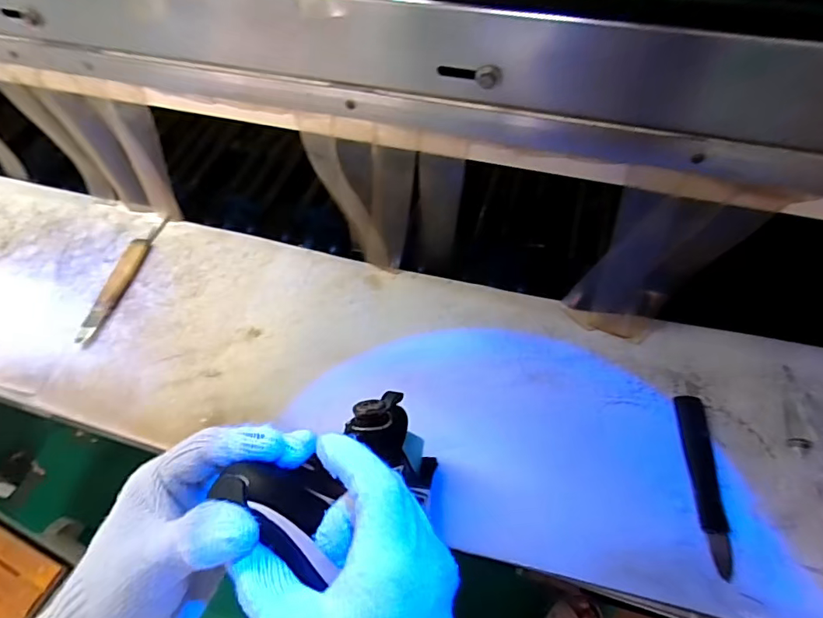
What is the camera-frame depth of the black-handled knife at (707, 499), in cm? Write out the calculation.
Opposite edges: (686, 395), (725, 581)
Real size across the line of sight ≈ 18.5 cm
Apparent size = √((725 − 686)² + (581 − 395)²) = 190 px
Focal length ≈ 490 px
Depth = focal length × real size ÷ apparent size = 490 × 18.5 ÷ 190 = 47.7 cm
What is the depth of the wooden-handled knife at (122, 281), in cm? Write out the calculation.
Opposite edges: (163, 218), (86, 344)
Real size across the line of sight ≈ 19.5 cm
Apparent size = √((163 − 86)² + (344 − 218)²) = 148 px
Depth = focal length × real size ÷ apparent size = 490 × 19.5 ÷ 148 = 64.6 cm
